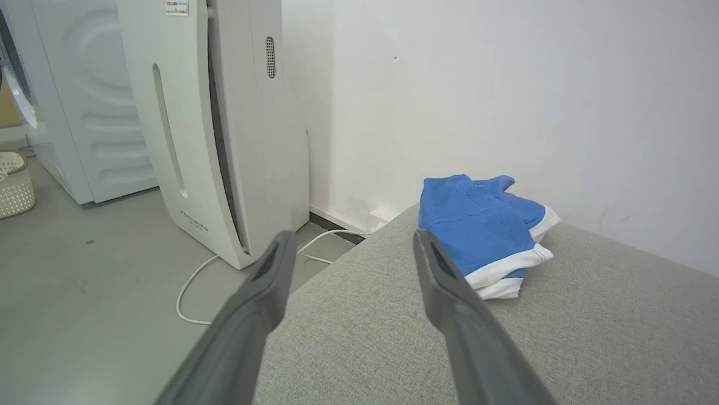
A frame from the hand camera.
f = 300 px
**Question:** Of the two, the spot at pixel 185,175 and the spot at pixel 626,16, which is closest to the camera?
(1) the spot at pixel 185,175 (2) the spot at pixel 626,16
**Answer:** (2)

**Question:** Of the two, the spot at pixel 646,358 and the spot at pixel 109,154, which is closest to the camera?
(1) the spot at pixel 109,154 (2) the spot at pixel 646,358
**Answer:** (2)

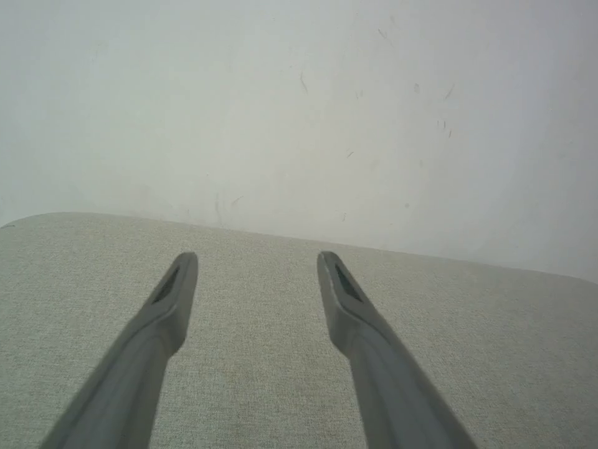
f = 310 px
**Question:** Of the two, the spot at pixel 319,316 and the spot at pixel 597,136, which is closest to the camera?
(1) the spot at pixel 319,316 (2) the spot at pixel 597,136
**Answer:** (1)

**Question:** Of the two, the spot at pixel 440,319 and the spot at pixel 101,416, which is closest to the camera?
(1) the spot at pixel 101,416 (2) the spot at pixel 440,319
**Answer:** (1)

